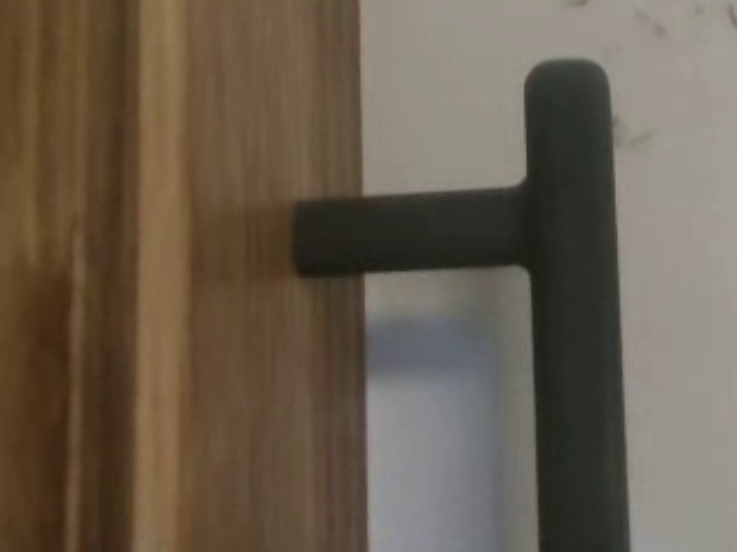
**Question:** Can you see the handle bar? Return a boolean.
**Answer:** true

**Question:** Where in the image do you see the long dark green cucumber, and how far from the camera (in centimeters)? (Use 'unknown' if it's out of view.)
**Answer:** unknown

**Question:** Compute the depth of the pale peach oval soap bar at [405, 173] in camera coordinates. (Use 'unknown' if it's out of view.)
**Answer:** unknown

